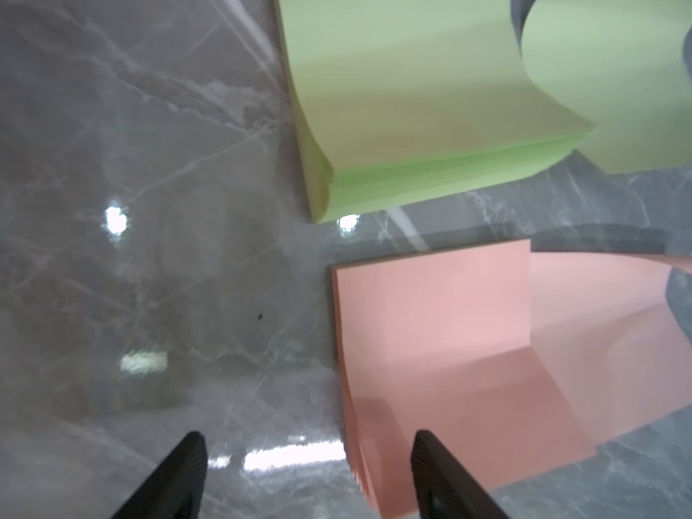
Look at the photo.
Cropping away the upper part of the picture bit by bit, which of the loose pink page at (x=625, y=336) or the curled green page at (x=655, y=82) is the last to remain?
The loose pink page
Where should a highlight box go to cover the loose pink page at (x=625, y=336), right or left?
Right
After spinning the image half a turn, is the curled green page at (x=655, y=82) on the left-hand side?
Yes
